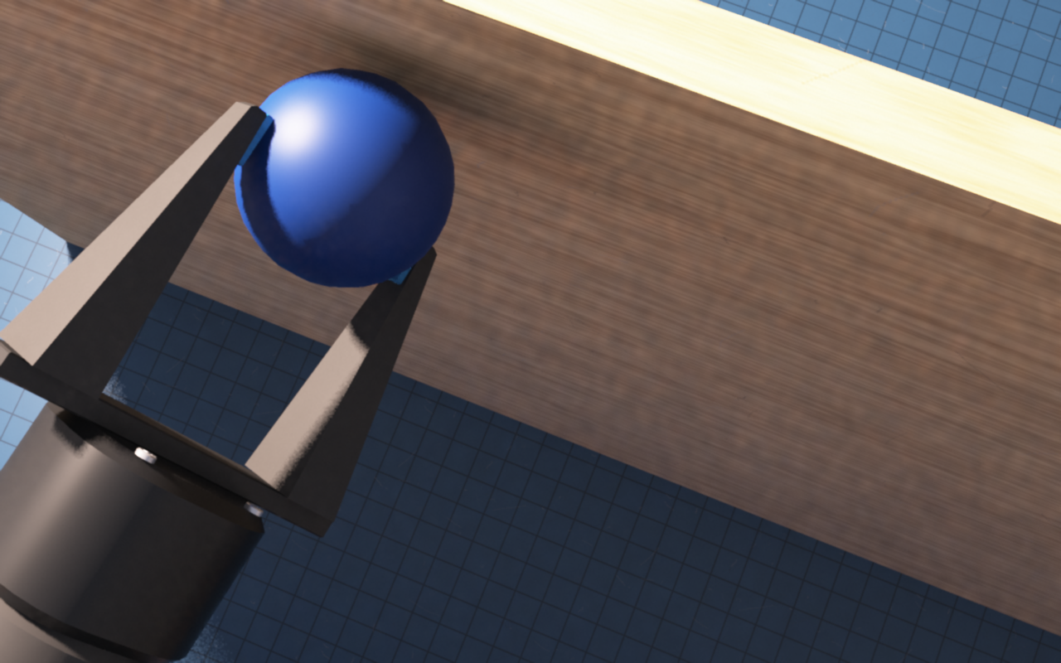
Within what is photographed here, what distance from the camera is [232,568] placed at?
301 mm

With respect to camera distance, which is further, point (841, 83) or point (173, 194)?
point (173, 194)

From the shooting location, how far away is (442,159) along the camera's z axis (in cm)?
30.9

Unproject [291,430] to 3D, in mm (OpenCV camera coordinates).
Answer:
(-65, 27, 334)

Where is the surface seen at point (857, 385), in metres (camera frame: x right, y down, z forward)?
(0.124, 0.021, 0.464)

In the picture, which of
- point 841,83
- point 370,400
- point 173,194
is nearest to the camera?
point 841,83

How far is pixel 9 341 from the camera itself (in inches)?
11.07

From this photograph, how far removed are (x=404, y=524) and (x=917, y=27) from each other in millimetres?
661

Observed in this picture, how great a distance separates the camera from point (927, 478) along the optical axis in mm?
589

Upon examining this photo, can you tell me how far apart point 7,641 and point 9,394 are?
905 millimetres

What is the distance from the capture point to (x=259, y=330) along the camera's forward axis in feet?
3.649

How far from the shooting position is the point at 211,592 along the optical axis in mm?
298

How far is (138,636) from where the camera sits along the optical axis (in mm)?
286

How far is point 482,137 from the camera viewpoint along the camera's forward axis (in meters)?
0.354

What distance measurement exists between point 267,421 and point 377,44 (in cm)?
82.1

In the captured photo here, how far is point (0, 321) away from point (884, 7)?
0.872 m

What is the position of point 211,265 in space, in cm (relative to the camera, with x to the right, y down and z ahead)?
(-23.0, -4.8, 88.3)

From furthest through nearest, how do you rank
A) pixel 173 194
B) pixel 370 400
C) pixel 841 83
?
pixel 370 400, pixel 173 194, pixel 841 83

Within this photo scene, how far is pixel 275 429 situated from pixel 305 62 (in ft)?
0.345

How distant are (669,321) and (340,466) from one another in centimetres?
19.0

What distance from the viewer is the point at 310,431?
0.329m

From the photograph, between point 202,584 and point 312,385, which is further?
point 312,385
